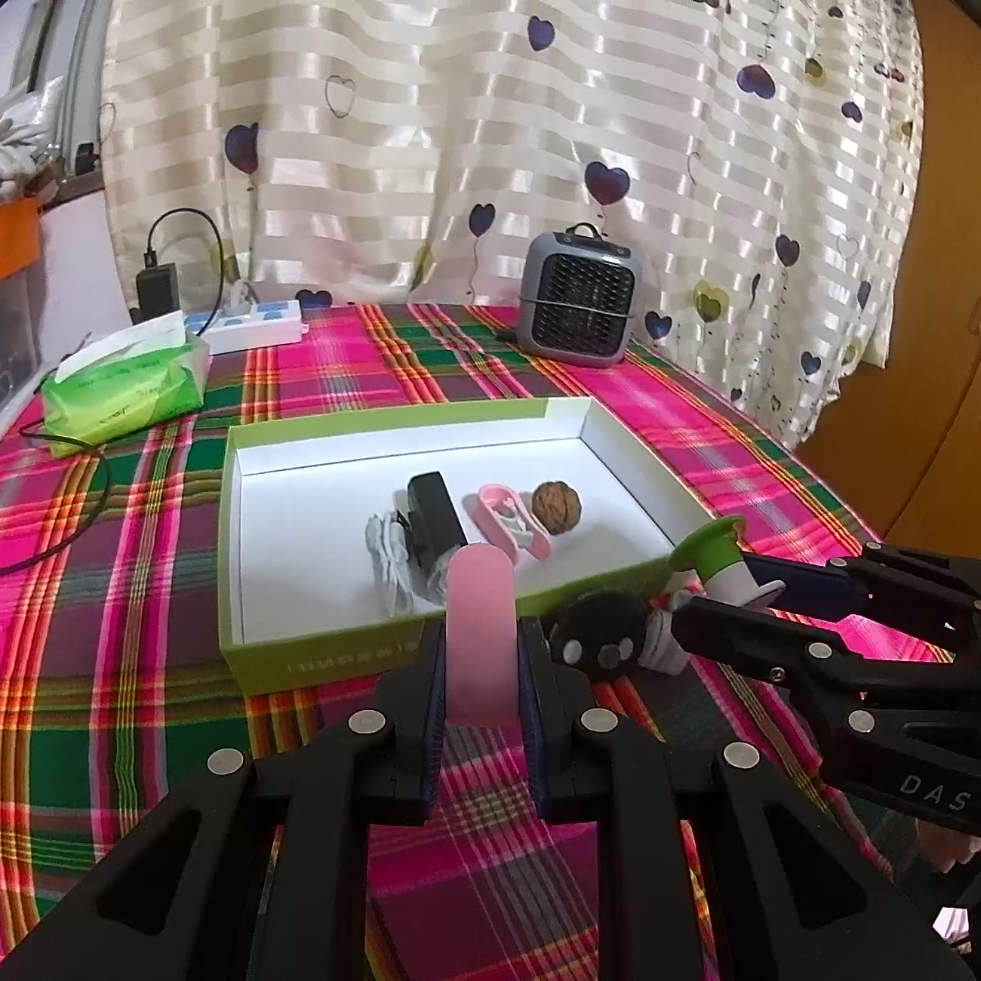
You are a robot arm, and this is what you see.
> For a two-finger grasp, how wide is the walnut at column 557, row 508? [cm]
About 3cm.
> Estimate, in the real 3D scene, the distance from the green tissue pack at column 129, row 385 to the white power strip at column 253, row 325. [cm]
About 16cm.
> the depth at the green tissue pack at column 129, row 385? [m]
About 0.26m.
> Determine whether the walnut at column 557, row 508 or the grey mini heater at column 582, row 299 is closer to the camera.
The walnut.
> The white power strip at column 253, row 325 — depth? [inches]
About 15in.
